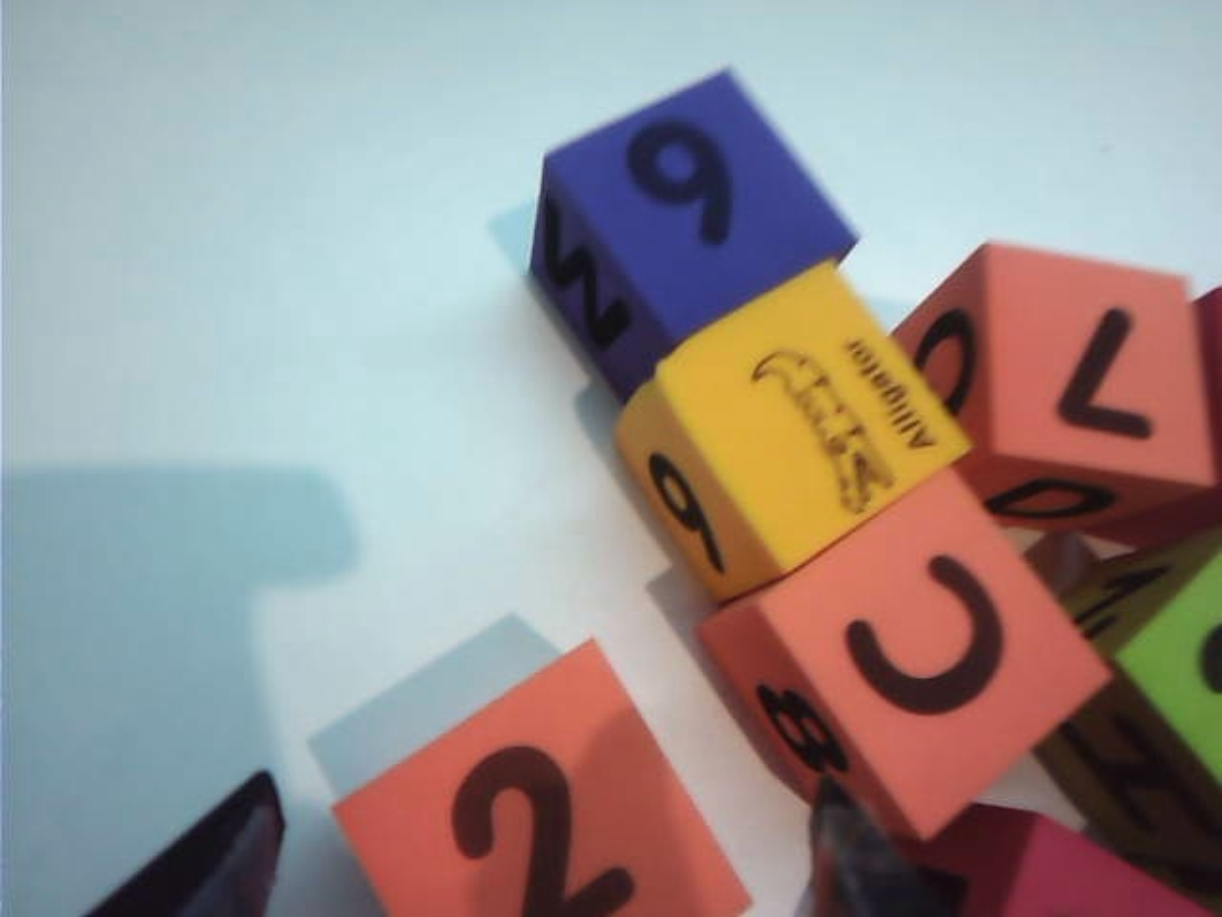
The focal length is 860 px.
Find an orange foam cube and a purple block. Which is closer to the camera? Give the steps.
Orange foam cube: at (905, 663), depth: about 16.0 cm
Purple block: at (676, 211), depth: about 18.3 cm
Depths: 16.0 < 18.3
Closer: orange foam cube
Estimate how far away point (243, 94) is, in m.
0.230
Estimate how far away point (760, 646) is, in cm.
17.0
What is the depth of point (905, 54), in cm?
27.2
